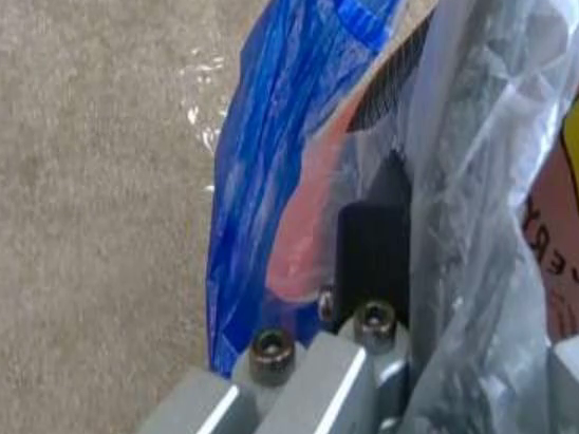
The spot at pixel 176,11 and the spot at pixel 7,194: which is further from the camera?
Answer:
the spot at pixel 176,11
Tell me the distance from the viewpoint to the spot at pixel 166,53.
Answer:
about 48.0 cm
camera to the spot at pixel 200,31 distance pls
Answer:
about 49.4 cm
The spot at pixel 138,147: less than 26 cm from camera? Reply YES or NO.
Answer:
NO
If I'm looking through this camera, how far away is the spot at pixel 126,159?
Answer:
about 44.5 cm
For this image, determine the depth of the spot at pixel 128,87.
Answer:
about 46.3 cm
